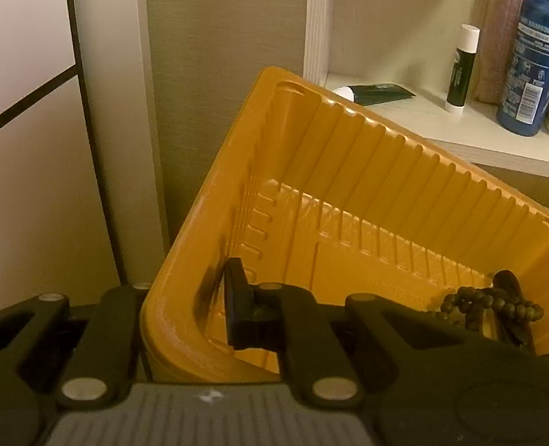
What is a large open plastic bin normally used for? Holding or storing things
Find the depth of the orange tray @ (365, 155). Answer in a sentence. The camera is 26.8 cm from the orange tray @ (365, 155).
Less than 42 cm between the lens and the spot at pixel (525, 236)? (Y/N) Y.
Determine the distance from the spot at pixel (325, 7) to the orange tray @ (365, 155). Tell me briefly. Estimated: 9.6 cm.
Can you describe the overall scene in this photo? A large yellow-orange container with ribbed walls fills most of the view, with dark gripper parts in front of it along the bottom. A dark, beaded-looking object is at the right, and a pale shelf behind holds a small tube with a white cap, a dark green item lying flat and a blue container. Pale grey panels stand on the left.
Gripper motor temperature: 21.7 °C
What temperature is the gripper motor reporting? 21.7 °C
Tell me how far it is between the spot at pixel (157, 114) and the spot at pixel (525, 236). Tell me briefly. Roughly 37.1 cm in a straight line.
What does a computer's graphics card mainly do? It processes and produces the images shown on the screen.
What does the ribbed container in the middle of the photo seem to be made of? It seems to be made of smooth, shiny plastic.
